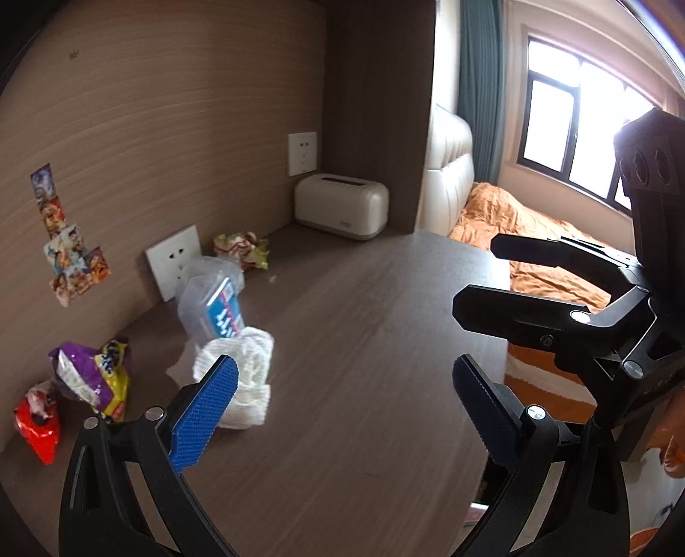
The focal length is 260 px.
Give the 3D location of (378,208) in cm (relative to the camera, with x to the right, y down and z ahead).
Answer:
(6.5, -14.2, 45.9)

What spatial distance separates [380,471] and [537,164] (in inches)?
107.11

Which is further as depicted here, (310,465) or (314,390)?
(314,390)

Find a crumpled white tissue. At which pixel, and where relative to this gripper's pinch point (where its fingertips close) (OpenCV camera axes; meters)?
(244, 377), offset (-0.084, 0.043, 0.077)

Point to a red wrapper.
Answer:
[36,424]

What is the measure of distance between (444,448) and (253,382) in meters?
0.18

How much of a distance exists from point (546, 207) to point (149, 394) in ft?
9.20

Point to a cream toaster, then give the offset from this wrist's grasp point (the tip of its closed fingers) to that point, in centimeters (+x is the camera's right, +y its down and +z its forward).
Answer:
[342,205], offset (0.1, -17.9, 32.1)

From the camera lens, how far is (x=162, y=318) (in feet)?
0.97

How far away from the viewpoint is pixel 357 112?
442 mm

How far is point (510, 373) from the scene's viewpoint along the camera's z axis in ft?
2.42

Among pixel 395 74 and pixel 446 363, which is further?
pixel 395 74

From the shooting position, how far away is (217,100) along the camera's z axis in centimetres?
27.4

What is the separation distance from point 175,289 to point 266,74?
1.218 ft

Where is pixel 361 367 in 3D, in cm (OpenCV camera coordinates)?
(2.0, 8.2, 26.1)

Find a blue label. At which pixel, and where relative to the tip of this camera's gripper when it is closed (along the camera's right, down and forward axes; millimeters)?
(214, 310), offset (-111, -14, 81)

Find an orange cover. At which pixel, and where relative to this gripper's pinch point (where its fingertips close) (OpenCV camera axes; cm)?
(539,221), offset (147.4, -52.2, 139.2)

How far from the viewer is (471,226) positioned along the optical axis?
1265 millimetres

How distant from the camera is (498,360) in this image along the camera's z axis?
0.873 feet

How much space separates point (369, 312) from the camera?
1.075ft

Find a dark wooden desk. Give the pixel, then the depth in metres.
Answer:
(364,343), 0.288 metres

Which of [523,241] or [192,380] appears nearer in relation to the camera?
[523,241]

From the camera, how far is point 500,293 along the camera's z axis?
89 millimetres
